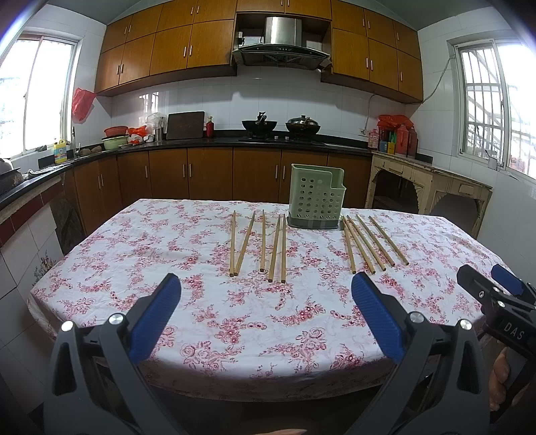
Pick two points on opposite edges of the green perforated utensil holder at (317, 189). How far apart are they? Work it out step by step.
Real size ≈ 12.8 cm
Edges: (289, 195), (343, 199)
Size in pixels = sqrt((343 - 289)^2 + (199 - 195)^2) = 54 px
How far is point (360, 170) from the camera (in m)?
1.584
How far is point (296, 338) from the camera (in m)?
0.212
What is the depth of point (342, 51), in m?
1.314
